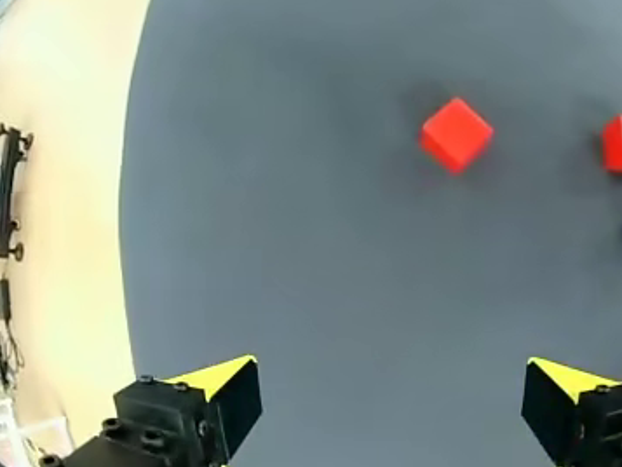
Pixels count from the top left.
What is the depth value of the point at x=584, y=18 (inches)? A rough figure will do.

8

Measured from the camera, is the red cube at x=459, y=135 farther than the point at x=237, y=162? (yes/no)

no

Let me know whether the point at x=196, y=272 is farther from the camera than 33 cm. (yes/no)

no

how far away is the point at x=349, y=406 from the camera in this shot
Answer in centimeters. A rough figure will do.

22

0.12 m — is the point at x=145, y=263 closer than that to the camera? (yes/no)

no

